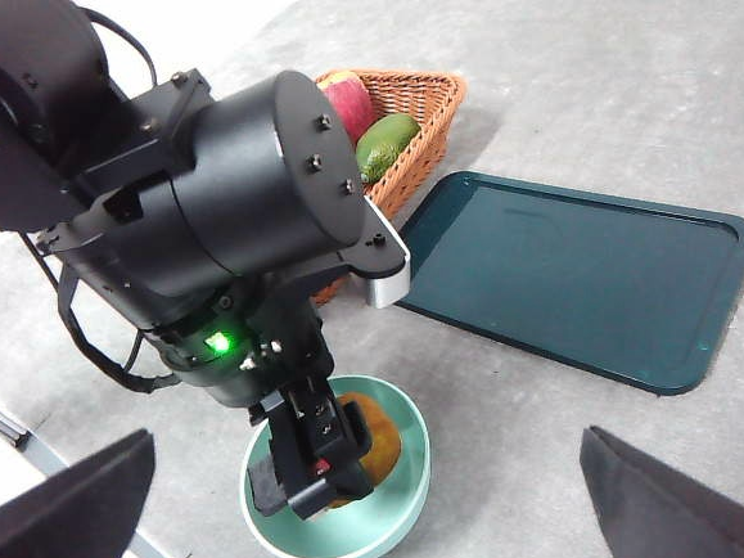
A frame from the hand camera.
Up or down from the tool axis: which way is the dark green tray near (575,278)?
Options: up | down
down
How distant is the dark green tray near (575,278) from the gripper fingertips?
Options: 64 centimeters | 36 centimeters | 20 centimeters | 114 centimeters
36 centimeters
